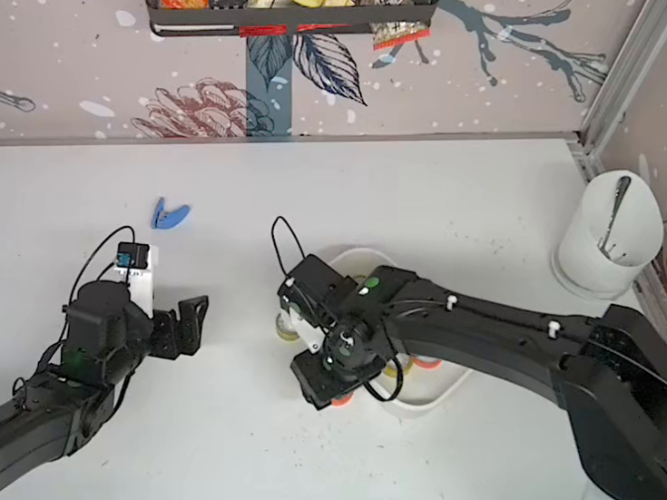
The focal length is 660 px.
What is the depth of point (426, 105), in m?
1.231
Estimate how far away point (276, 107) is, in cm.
123.1
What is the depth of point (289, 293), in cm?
74.2
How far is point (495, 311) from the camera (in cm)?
56.9
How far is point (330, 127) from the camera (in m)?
1.253
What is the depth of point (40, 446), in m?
0.587
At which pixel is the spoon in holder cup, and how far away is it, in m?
(621, 191), 0.964 m
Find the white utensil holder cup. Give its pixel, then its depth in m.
(612, 237), 0.976 m
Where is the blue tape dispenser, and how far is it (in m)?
(164, 218), 1.092 m
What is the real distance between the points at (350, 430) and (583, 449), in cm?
42.9
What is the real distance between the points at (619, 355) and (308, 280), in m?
0.315
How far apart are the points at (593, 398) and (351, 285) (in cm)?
29.3
